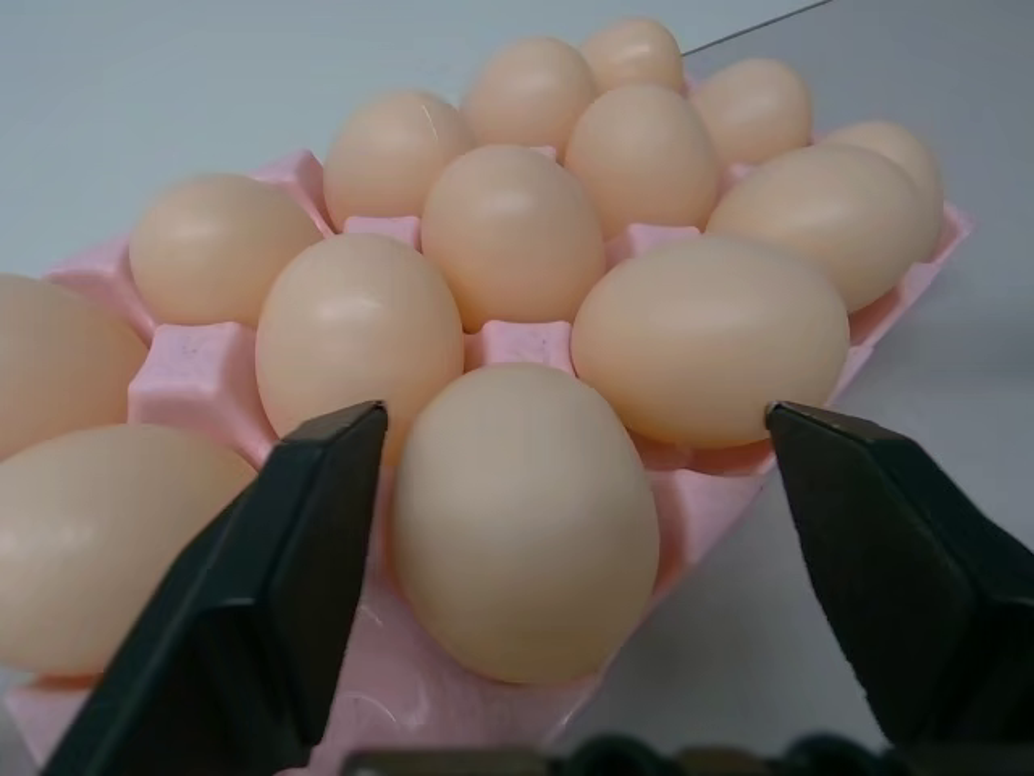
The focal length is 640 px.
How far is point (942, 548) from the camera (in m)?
0.063
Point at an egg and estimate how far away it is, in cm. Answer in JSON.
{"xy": [525, 519], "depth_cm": 8.2}
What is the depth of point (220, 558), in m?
0.062
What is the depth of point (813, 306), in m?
0.107
